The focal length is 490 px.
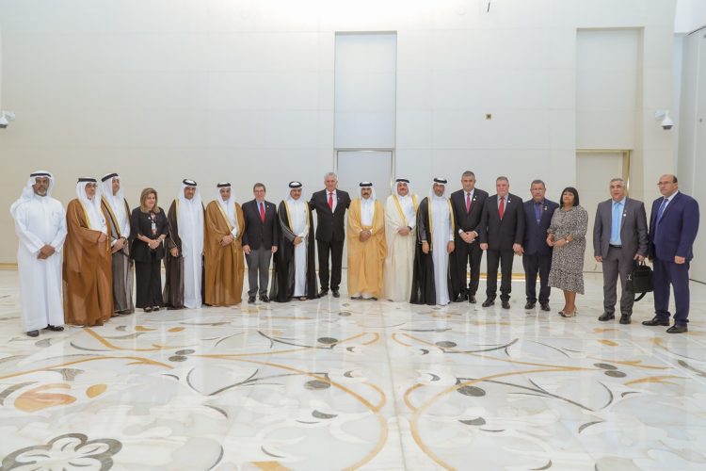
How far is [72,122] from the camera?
8797 millimetres

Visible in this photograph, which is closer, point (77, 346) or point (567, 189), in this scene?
point (77, 346)

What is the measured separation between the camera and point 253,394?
2777 millimetres

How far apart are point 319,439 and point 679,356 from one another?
294 centimetres

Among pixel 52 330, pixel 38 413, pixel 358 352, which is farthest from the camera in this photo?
pixel 52 330

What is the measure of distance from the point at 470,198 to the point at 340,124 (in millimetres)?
3610

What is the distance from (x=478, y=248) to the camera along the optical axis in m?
5.82

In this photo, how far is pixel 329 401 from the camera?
2682 millimetres

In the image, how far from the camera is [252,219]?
19.5 ft

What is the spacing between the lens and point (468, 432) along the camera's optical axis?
2324 mm

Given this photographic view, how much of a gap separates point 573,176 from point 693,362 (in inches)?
214

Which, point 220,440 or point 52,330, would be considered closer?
point 220,440

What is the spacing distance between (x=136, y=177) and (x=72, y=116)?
63.1 inches

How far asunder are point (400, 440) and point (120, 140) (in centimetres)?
829

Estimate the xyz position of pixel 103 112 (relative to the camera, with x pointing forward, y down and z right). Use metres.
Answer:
(8.77, -2.19, -4.46)

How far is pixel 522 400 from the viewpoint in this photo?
2.72 metres

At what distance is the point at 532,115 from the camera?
27.8 ft

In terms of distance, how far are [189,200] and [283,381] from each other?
3.32 metres

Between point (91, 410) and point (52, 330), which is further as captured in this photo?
point (52, 330)

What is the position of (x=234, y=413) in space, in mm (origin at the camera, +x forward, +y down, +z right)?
(2521, 910, -606)

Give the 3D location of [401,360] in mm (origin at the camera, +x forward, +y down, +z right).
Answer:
(3479, 883, 343)

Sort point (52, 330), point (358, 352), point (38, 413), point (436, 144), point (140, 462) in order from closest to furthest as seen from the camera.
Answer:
1. point (140, 462)
2. point (38, 413)
3. point (358, 352)
4. point (52, 330)
5. point (436, 144)

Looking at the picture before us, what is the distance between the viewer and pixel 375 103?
28.8 ft
